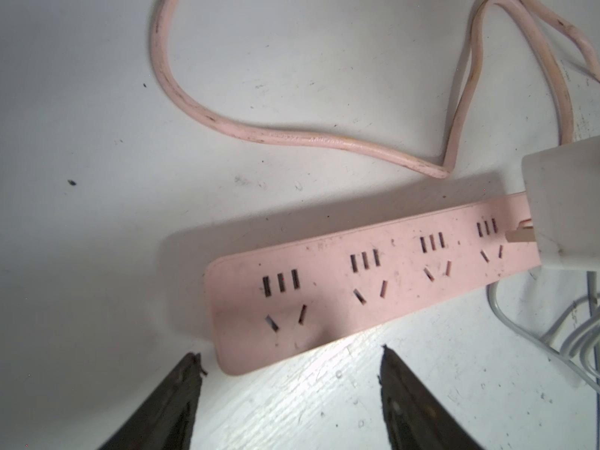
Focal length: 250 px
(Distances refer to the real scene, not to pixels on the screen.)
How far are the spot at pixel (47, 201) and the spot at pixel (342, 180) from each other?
14.1 cm.
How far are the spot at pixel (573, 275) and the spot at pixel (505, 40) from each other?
19.3 cm.
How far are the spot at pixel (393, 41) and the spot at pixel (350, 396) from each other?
21.3 cm.
